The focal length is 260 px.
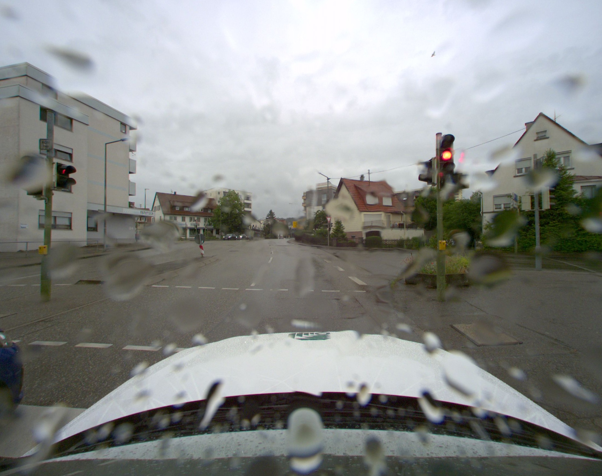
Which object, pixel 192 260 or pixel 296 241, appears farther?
pixel 296 241

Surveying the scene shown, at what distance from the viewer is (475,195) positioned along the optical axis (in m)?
28.7

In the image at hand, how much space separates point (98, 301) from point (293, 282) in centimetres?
491

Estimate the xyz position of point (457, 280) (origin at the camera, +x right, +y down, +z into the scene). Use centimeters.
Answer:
(402, 106, 660)

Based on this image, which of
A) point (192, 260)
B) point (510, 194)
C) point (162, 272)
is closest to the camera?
point (162, 272)

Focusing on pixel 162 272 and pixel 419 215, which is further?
pixel 419 215

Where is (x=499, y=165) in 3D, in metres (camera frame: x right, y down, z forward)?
(17.25, -6.25, 22.21)

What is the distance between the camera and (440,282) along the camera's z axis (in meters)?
5.46

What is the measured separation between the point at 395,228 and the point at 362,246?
17.3 feet

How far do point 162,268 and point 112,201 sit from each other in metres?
25.8

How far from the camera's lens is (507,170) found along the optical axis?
22017 mm

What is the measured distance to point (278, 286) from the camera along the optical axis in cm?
760

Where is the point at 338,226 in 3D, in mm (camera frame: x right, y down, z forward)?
(4615, -1381, 32076)

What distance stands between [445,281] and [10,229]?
96.8 feet

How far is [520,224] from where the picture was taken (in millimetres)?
19437

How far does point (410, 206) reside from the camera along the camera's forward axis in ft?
172

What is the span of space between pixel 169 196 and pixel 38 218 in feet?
185

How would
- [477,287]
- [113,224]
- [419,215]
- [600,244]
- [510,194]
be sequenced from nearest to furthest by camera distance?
1. [477,287]
2. [600,244]
3. [510,194]
4. [113,224]
5. [419,215]

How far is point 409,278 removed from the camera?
284 inches

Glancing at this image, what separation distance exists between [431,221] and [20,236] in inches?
1778

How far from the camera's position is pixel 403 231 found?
3123 cm

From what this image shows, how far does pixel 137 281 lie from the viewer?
7.70 meters

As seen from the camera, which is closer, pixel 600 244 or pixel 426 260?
pixel 426 260
